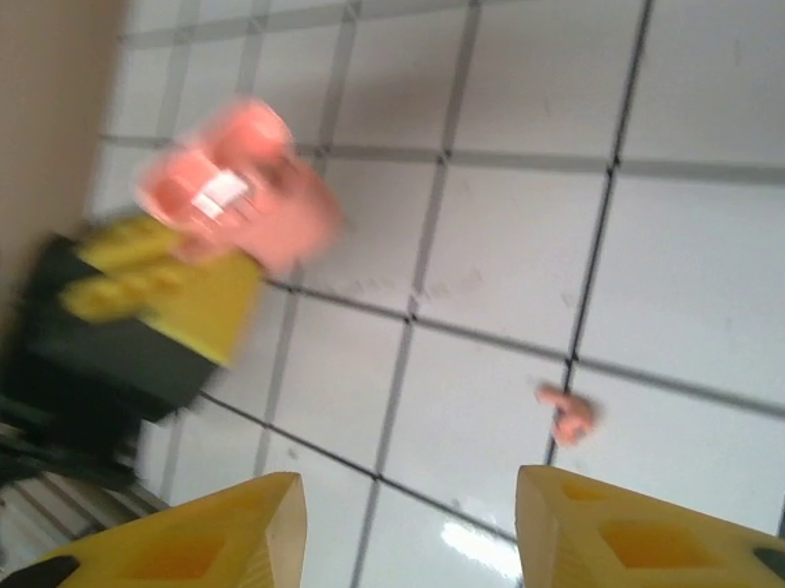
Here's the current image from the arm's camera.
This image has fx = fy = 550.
Project the fingertip-to-white tile at (717, 271) vector onto the approach axis: how long is it?
=> 15.7 cm
The white tile at (717, 271) is on the left or the right of the end effector?
=> right
